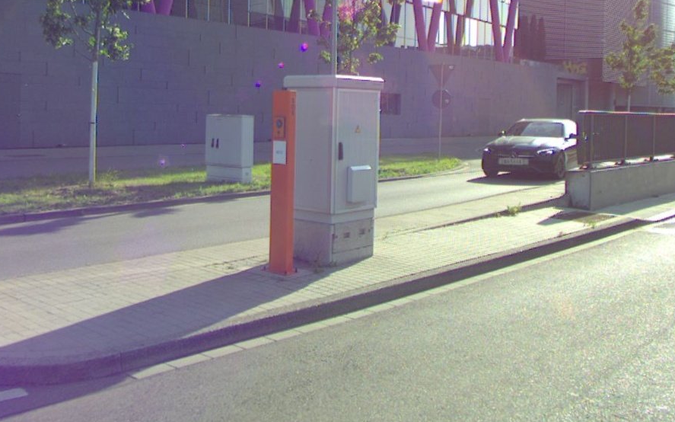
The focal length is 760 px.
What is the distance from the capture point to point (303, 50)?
35.3 metres

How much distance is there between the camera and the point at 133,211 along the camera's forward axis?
11.3 metres

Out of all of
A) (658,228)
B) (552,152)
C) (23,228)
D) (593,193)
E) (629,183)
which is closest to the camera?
(23,228)

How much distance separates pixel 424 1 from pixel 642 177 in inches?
1185

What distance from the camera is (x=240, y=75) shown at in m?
31.9

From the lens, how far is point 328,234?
7502 mm

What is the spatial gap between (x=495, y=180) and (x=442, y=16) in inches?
1359

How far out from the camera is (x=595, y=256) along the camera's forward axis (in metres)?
9.35

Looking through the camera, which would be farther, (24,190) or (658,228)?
(24,190)

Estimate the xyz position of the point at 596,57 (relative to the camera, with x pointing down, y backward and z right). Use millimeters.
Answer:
(-13272, -71173, 22529)

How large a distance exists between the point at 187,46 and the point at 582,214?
20.4 metres

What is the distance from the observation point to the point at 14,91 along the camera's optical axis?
22945mm

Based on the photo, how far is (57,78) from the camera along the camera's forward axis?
2423cm

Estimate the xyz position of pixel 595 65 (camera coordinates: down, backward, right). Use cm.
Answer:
(-1259, -7113, 2245)

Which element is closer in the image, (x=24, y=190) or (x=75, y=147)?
(x=24, y=190)

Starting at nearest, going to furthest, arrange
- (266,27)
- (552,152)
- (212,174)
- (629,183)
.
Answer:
(629,183) → (212,174) → (552,152) → (266,27)

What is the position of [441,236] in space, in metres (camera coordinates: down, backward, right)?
(0.27, -9.36, 1.18)

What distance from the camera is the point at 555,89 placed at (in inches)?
2421

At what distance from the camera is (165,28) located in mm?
28075

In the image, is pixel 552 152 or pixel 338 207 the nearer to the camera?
pixel 338 207

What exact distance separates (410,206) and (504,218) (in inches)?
82.9

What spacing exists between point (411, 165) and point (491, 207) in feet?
34.1

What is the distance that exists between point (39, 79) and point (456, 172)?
537 inches
